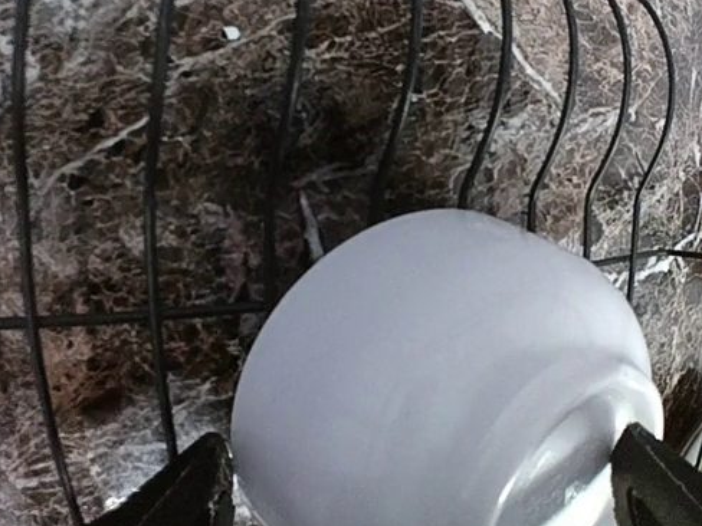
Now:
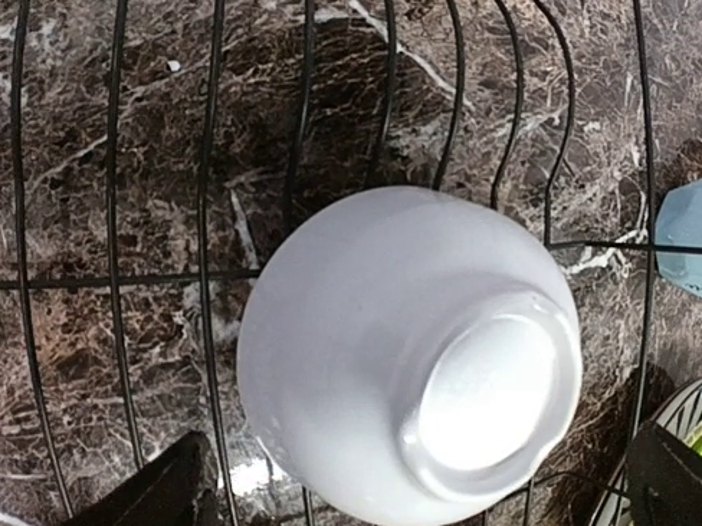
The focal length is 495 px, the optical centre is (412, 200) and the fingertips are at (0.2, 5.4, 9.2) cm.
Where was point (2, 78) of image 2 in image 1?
[6, 43]
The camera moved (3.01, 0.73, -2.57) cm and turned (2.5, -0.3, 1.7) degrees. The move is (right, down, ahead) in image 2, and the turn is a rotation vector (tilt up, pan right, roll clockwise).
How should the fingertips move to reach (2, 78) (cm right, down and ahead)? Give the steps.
Same point in image 1: (6, 43)
Lens distortion: too large to triangulate
Estimated depth ≈ 11.1 cm
Right of the camera ≈ -12.5 cm
Down from the camera ≈ -3.7 cm
Offset = (right, down, depth) - fingertips = (-12.5, -3.7, 11.1) - (0.2, 5.4, 9.2) = (-12.7, -9.1, 1.9) cm
Between the fingers? no
